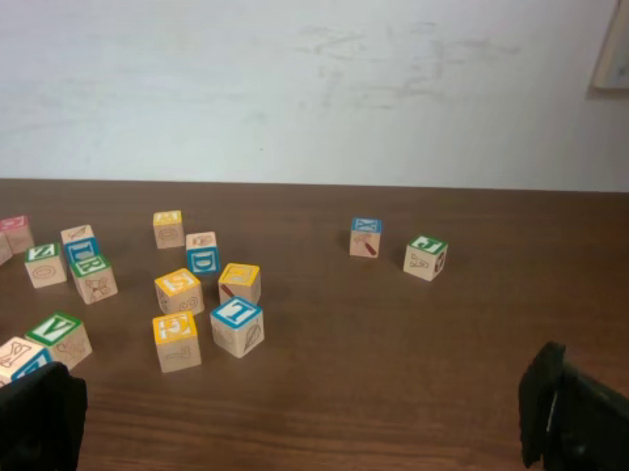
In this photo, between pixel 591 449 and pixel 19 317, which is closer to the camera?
pixel 591 449

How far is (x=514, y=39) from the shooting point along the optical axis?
0.527 metres

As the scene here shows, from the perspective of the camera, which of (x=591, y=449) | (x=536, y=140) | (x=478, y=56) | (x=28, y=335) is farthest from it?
(x=536, y=140)

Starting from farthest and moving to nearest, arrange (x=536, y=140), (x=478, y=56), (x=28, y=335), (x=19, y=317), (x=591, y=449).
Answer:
(x=536, y=140)
(x=478, y=56)
(x=19, y=317)
(x=28, y=335)
(x=591, y=449)

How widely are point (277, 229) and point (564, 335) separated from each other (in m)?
0.302

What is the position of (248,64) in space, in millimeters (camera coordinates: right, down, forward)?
(-87, -223, 546)

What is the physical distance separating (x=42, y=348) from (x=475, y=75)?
1.812 ft

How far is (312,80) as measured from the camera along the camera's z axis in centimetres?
55.5

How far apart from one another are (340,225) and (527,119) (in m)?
0.290

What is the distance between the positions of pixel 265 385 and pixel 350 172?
15.05 inches

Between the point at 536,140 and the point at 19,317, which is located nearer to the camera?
the point at 19,317

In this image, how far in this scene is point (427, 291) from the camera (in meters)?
0.413

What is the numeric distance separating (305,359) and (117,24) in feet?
1.577

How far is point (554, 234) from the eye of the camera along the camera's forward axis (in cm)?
51.5

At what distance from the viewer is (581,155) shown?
601mm

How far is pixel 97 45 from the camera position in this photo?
1.750ft

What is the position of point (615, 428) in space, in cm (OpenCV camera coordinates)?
(4.8, 3.1, 7.1)

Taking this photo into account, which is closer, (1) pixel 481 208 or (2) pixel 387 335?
(2) pixel 387 335

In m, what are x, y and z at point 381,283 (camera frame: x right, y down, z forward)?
(0.065, 0.047, 0.422)

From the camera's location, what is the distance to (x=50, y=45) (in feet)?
1.750

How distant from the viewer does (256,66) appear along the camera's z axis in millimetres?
547

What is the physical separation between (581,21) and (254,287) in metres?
0.489

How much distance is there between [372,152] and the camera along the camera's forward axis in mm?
605
